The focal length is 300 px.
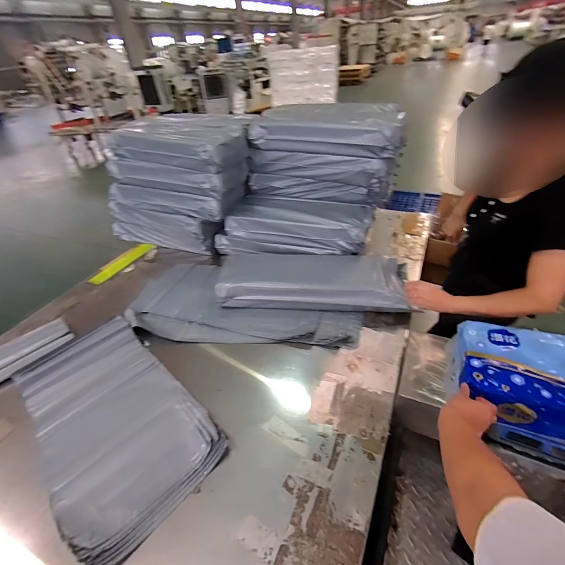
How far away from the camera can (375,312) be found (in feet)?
3.661

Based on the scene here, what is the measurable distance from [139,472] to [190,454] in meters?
0.131

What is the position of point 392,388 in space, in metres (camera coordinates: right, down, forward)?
(0.312, 0.299, 0.857)

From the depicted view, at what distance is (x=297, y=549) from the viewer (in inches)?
23.94

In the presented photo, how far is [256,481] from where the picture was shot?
710 millimetres

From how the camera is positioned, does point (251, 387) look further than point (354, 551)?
Yes

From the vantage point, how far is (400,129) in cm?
112.8

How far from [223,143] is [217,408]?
0.945 meters

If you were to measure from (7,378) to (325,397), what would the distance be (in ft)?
3.377

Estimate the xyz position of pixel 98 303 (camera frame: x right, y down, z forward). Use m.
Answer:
(-0.807, 0.091, 1.332)

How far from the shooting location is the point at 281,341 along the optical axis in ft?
3.370

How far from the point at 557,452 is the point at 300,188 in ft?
4.037

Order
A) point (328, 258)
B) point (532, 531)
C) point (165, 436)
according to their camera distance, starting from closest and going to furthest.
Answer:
1. point (532, 531)
2. point (165, 436)
3. point (328, 258)

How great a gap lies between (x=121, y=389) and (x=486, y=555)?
94.7 centimetres

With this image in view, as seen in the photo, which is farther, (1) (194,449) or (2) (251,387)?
(2) (251,387)

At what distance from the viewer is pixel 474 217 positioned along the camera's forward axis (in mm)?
951

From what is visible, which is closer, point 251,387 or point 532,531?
point 532,531

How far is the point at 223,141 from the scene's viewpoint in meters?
1.179

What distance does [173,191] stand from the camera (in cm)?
137.1

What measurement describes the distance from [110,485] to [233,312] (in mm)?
621

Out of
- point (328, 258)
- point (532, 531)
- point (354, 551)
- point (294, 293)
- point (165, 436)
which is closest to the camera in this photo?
point (532, 531)

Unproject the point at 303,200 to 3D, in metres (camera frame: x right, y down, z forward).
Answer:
(0.100, -0.391, 1.438)

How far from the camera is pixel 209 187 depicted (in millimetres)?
1238
